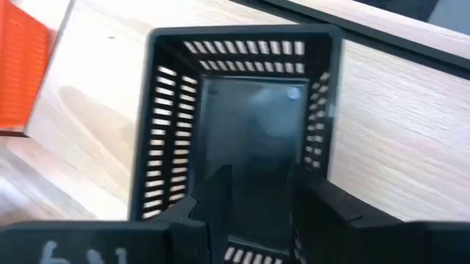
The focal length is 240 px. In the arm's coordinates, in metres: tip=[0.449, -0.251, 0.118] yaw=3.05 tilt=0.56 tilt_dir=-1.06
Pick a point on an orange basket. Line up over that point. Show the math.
Orange basket: pixel (25, 35)
Where the gripper would land: (283, 166)
Offset right in the picture ≈ -0.299 m
Offset up in the picture ≈ 0.147 m
Picture right, in the arm's axes = (cos(yaw), sin(yaw)) = (cos(3.05), sin(3.05)) = (-0.996, 0.091)
Picture up, in the arm's axes = (-sin(yaw), cos(yaw)) = (-0.091, -0.996)
Move = offset right × picture right + offset up × picture up = -0.299 × (-0.996, 0.091) + 0.147 × (-0.091, -0.996) = (0.284, -0.174) m
New position = tip + move = (0.449, -0.251) + (0.284, -0.174) = (0.733, -0.425) m
Length of the move = √(0.284² + (-0.174)²) = 0.333 m
Lined up before moving (within 0.02 m)? 0.333 ≥ 0.02, so no
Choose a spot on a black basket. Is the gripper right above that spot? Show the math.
Black basket: pixel (239, 99)
Where the gripper would land: (283, 166)
Offset right in the picture ≈ -0.032 m
Offset up in the picture ≈ 0.049 m
Picture right, in the arm's axes = (cos(yaw), sin(yaw)) = (cos(3.05), sin(3.05)) = (-0.996, 0.091)
Picture up, in the arm's axes = (-sin(yaw), cos(yaw)) = (-0.091, -0.996)
Move = offset right × picture right + offset up × picture up = -0.032 × (-0.996, 0.091) + 0.049 × (-0.091, -0.996) = (0.027, -0.052) m
New position = tip + move = (0.449, -0.251) + (0.027, -0.052) = (0.476, -0.303) m
Length of the move = √(0.027² + (-0.052)²) = 0.059 m
Lined up (within 0.02 m)? 0.059 ≥ 0.02, so no
